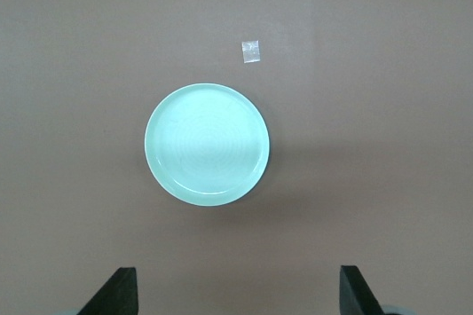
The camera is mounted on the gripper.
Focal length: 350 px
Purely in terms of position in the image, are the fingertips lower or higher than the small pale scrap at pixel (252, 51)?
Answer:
lower
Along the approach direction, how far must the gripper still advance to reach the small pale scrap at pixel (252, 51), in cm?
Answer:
35
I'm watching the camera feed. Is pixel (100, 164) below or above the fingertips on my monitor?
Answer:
above
